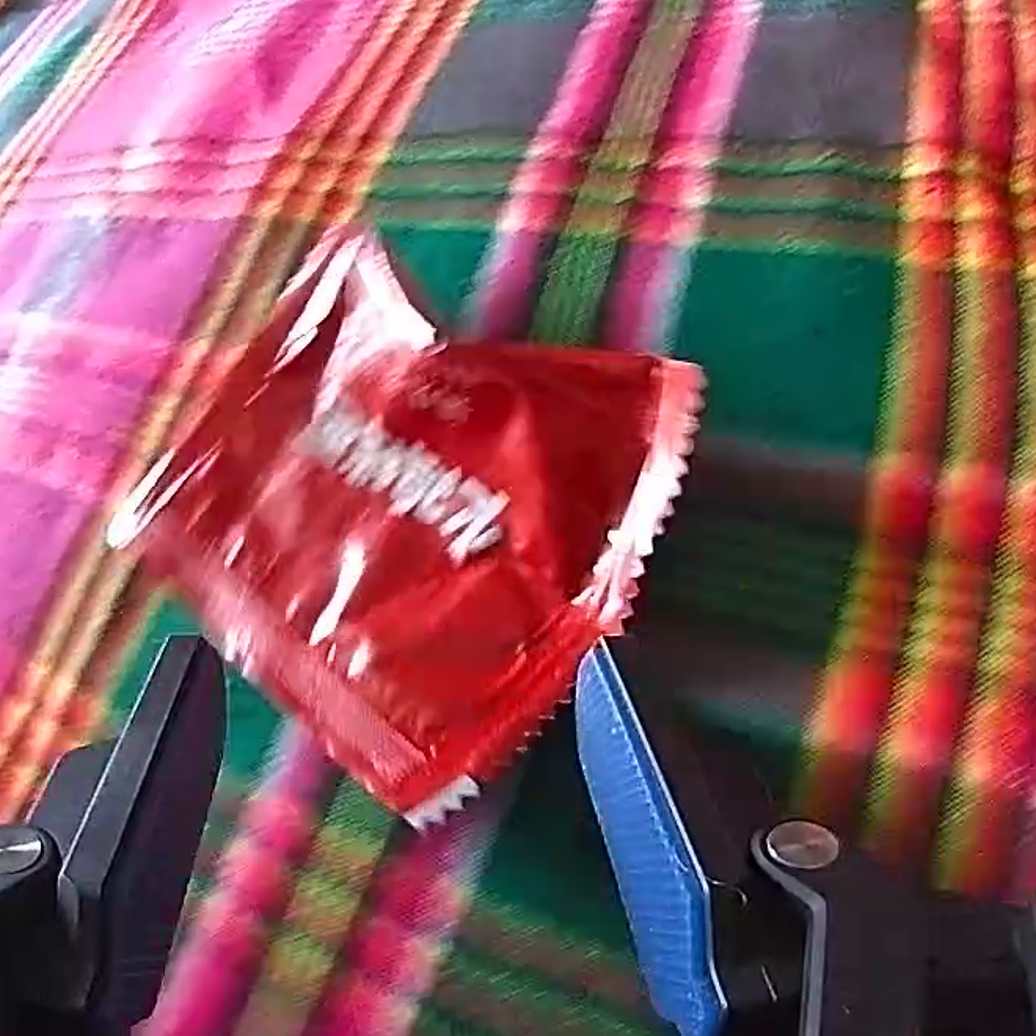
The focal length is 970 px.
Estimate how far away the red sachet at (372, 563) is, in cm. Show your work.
Physical size: about 6.5 cm
Edge pixels: (273, 696), (536, 345)
Apparent size = sqrt((536 - 273)^2 + (696 - 345)^2) = 439 px
Distance = focal length * physical size / apparent size = 970 * 6.5 / 439 = 14.4 cm
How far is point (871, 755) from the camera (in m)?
0.103
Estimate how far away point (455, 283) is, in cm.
17.7
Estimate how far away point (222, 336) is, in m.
0.199
